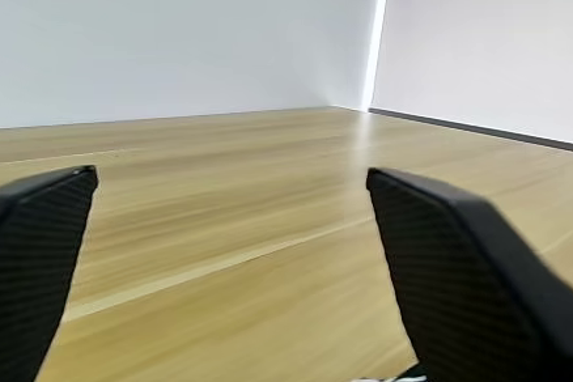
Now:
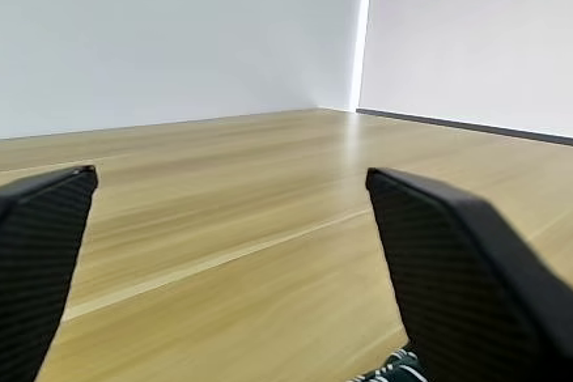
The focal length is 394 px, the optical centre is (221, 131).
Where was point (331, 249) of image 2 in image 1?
[348, 252]
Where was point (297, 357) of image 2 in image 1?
[318, 361]
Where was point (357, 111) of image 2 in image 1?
[370, 111]
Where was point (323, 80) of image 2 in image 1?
[337, 79]
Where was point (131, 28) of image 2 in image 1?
[147, 21]
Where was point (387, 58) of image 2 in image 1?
[403, 59]
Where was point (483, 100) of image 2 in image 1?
[499, 104]
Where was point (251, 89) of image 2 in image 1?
[264, 86]
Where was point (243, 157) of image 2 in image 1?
[257, 155]
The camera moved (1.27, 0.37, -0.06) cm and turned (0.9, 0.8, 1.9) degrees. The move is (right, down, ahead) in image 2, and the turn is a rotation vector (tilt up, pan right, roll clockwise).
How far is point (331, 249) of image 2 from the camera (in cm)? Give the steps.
Same point in image 1: (348, 252)
Lens distortion: small
Without the rotation = (348, 252) rotated by (-0.9, -0.8, -1.9) degrees = (347, 254)
Shift in x = 347 - 331 = 16 px
Pixels from centre = 347 - 221 = 126 px
Depth = (focal length × move right - pixels from centre × move ahead) / shift = (394 × 1.27 - 126 × (-0.06)) / 16 = (500.38 - (-7.56)) / 16 = 507.94 / 16 = 31.7 cm
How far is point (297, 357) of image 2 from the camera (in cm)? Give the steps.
Same point in image 1: (318, 361)
Lens distortion: small
Without the rotation = (318, 361) rotated by (-0.9, -0.8, -1.9) degrees = (321, 365)
Shift in x = 321 - 297 = 24 px
Pixels from centre = 321 - 221 = 100 px
Depth = (focal length × move right - pixels from centre × move ahead) / shift = (394 × 1.27 - 100 × (-0.06)) / 24 = (500.38 - (-6)) / 24 = 506.38 / 24 = 21.1 cm
